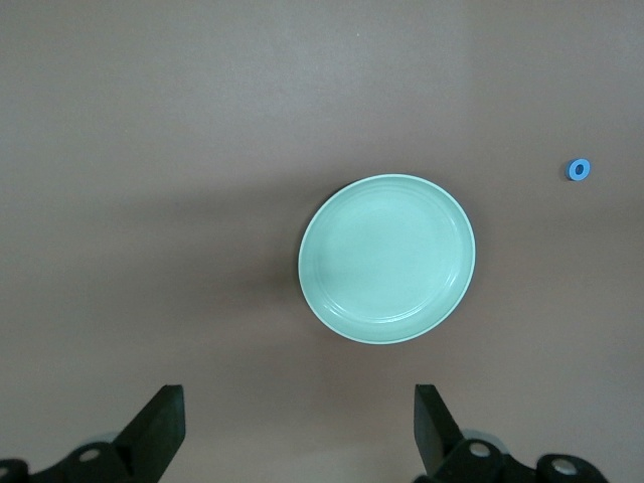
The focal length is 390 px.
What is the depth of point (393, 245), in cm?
44.4
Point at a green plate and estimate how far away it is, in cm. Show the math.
Location: (385, 267)
Edge pixels: (299, 259), (474, 259)
Size in pixels = 474 - 299 = 175 px
True size: about 19.5 cm
Depth = focal length * true size / size in pixels = 390 * 19.5 / 175 = 43.5 cm
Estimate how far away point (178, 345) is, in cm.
45.8
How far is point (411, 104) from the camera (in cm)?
40.6
